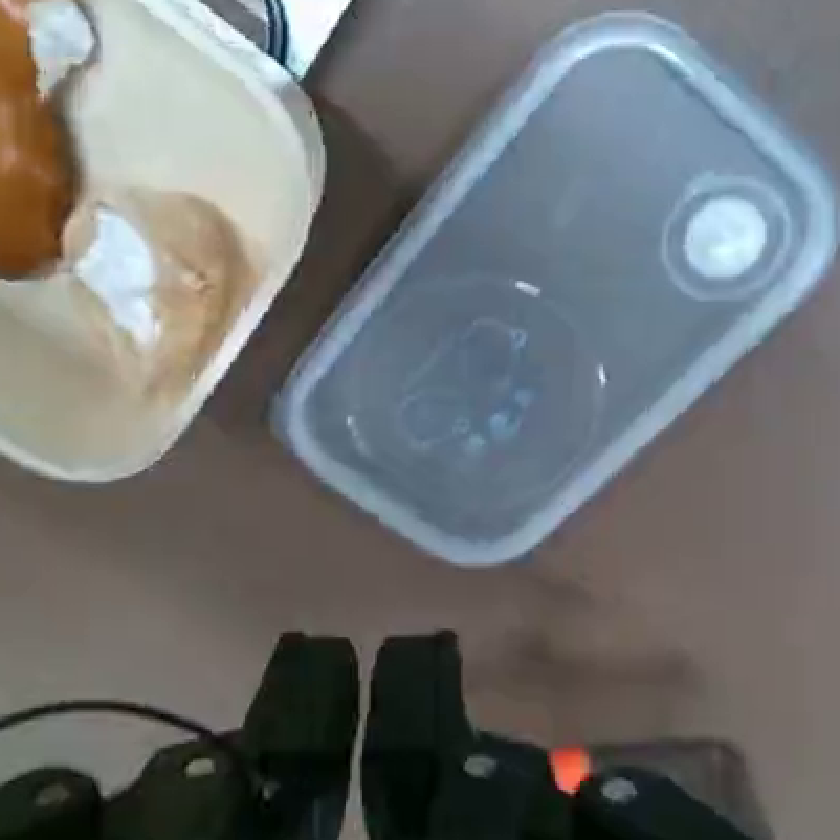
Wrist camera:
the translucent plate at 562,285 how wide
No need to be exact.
around 118 millimetres

